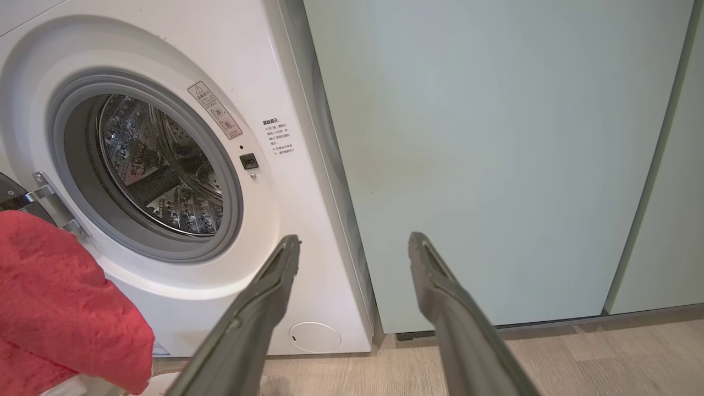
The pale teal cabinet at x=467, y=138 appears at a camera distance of 34.3 cm.
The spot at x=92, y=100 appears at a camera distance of 39.5 cm.
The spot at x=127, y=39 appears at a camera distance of 31.9 cm.
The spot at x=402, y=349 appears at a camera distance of 59.5 cm.
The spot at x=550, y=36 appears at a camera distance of 28.4 cm.
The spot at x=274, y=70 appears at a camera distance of 31.2 cm.
